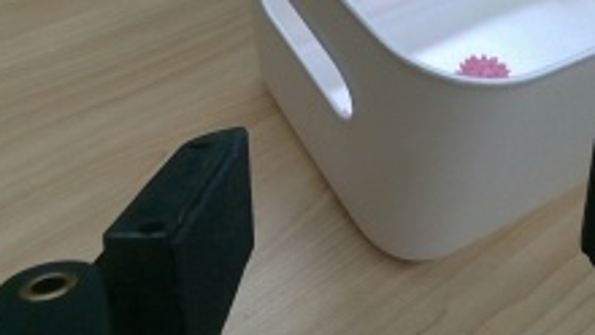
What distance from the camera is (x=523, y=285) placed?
283mm

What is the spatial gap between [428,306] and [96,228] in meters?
0.17

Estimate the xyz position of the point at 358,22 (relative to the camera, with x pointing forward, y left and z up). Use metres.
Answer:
(0.179, -0.019, 0.045)

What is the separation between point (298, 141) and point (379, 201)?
0.09m

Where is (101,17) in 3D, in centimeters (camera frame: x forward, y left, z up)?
(38.7, 12.4, 9.7)

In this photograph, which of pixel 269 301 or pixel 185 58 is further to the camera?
pixel 185 58

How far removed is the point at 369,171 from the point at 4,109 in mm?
222

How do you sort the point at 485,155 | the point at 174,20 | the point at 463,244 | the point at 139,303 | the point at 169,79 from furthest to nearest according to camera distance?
the point at 174,20
the point at 169,79
the point at 463,244
the point at 485,155
the point at 139,303

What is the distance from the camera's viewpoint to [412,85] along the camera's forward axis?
0.570 feet

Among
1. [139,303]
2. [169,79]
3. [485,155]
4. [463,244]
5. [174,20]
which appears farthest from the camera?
[174,20]

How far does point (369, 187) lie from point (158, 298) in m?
0.18

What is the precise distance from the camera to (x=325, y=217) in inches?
12.01

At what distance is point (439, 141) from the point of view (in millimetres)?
192

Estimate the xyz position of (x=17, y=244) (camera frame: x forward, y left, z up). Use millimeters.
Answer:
(300, 133, -37)

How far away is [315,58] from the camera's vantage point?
1.155ft

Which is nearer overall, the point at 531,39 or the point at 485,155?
the point at 485,155

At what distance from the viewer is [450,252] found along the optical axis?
0.926ft

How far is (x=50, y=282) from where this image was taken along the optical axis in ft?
0.23

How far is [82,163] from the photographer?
32.5cm

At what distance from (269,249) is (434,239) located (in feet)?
0.27

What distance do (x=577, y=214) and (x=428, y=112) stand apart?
0.17 metres

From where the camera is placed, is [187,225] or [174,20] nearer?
[187,225]

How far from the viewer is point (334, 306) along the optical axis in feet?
0.92
